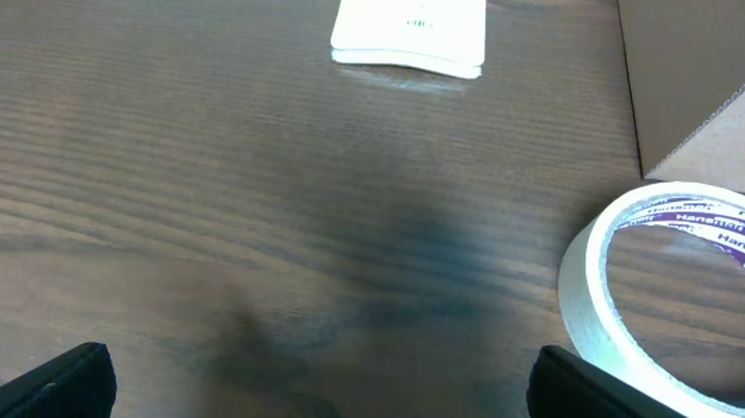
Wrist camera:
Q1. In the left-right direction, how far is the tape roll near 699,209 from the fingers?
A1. right by 6.0 inches

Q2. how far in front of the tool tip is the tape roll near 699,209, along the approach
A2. 3.5 inches

